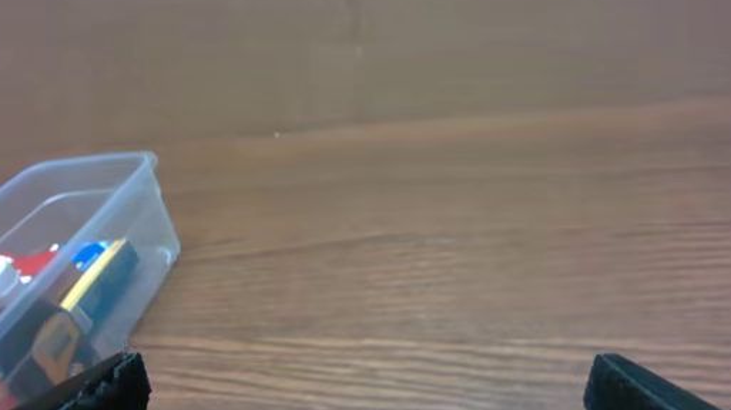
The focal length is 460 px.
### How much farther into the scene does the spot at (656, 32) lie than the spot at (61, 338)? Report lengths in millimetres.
From the viewpoint, the spot at (656, 32) is farther than the spot at (61, 338) by approximately 234 mm.

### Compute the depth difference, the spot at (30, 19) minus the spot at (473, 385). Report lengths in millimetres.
The spot at (30, 19) is farther from the camera than the spot at (473, 385) by 360 mm.

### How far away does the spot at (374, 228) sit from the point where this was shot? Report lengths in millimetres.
In this image, the depth of the spot at (374, 228) is roughly 431 mm.

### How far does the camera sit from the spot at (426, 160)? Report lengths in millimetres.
The distance from the camera to the spot at (426, 160) is 524 mm.

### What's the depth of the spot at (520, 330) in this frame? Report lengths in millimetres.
The z-distance from the camera to the spot at (520, 330) is 310 mm.

